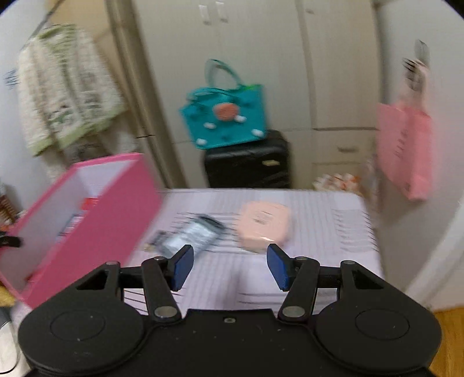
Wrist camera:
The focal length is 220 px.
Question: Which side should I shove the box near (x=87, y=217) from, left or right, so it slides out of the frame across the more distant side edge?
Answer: left

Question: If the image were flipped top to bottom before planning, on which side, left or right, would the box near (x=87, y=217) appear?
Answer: left

